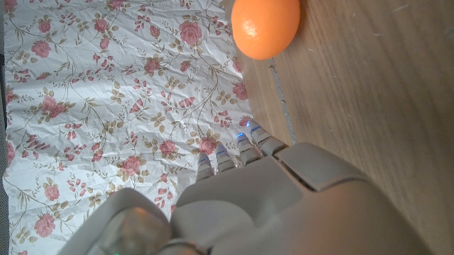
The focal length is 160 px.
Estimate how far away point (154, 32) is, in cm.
57.6
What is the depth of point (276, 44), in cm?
16.0
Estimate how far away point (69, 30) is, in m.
0.578
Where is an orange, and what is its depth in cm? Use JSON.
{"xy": [265, 18], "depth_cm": 15.2}
